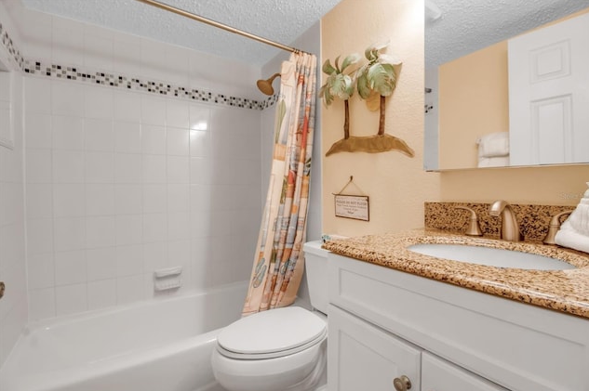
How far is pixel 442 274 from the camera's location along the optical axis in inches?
22.3

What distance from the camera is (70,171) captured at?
1712 mm

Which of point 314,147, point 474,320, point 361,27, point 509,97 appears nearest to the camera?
point 474,320

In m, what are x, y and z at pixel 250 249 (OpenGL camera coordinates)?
(-0.36, -0.45, -2.36)

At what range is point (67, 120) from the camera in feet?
5.58

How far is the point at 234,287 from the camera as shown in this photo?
7.28ft

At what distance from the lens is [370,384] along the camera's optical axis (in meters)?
0.74

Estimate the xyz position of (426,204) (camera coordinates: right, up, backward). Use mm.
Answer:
(545, -38, -1158)

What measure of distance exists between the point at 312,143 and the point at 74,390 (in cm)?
156

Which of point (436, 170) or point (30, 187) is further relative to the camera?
point (30, 187)

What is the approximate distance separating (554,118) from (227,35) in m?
1.84

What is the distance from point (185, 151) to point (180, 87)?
46 centimetres

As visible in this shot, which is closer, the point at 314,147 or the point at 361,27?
the point at 361,27

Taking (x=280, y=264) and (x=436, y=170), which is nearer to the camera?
(x=436, y=170)

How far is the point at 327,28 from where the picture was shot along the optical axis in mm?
1692

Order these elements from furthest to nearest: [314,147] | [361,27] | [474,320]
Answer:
[314,147] > [361,27] > [474,320]

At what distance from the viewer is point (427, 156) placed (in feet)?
3.78

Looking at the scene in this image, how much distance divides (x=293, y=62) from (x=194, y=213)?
126 centimetres

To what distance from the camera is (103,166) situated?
180cm

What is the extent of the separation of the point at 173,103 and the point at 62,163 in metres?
0.77

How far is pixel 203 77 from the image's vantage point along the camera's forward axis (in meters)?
2.13

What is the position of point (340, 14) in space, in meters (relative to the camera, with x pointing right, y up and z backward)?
(0.26, 1.03, -1.60)

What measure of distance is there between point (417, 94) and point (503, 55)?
317mm
